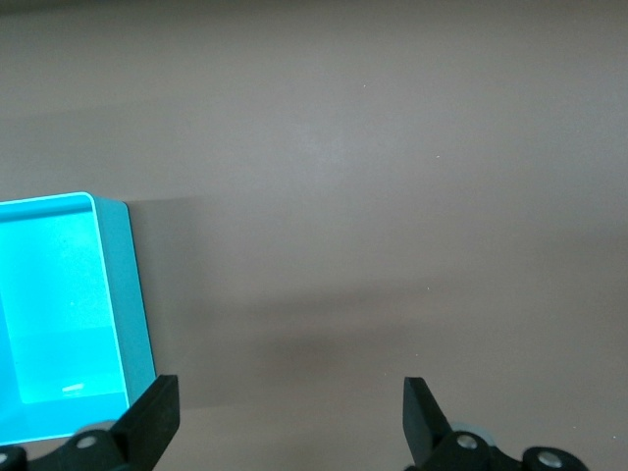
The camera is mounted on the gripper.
1. Determine whether the turquoise bin at 123,285 is positioned at a distance of less than 100 cm from the camera.
yep
2. How distant is point 103,313 from the turquoise bin at 123,285, in cm? Roughly is fine.
10
3. Which has more distance from the camera: point 23,70 or point 112,452?
point 23,70
4. What distance is point 103,313 from the camera at, in cm? Roughly is fine.
59
5. Please give distance of point 112,38 from point 430,184. Report lengths in cm. Roughly is fine.
52
6. Report the depth value at point 498,156. Report lengths in cm. Roughly is fine.
56
